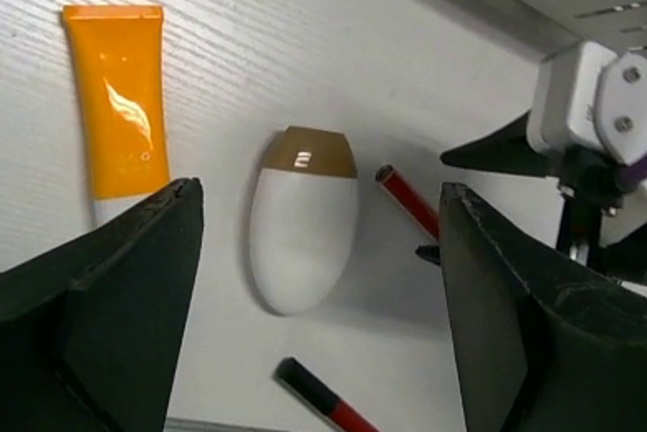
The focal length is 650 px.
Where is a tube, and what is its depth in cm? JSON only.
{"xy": [116, 40], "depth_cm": 30.3}
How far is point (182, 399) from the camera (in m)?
0.33
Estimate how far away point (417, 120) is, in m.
0.41
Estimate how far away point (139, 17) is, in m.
0.31
